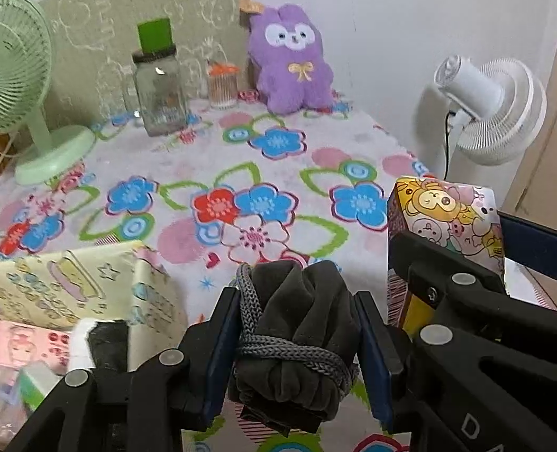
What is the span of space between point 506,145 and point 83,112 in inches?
35.09

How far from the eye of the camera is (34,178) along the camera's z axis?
0.422 metres

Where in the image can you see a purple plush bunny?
[291, 60]

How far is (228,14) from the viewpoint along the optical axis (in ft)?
1.685

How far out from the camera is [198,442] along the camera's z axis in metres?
0.187

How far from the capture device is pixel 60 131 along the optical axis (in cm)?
49.9

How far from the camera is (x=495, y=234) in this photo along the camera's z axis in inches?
4.59

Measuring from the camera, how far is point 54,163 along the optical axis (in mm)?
433

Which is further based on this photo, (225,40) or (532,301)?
(225,40)

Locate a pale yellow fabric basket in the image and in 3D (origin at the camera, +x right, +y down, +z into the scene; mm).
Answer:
(42, 293), at (-179, 52, 195)

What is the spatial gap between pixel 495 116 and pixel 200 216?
26.08 inches

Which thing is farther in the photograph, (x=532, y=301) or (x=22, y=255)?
(x=22, y=255)

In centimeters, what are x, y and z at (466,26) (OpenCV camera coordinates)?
(49.1, -52.4, 63.3)

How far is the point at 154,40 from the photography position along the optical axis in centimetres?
40.1

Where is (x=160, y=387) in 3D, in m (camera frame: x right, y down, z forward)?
(-0.027, 0.037, 0.065)

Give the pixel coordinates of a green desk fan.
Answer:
(0, 76)

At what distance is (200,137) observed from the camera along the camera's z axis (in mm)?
482

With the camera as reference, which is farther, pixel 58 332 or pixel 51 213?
pixel 51 213

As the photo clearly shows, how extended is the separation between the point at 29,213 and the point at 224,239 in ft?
1.022

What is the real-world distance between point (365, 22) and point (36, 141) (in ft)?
2.279
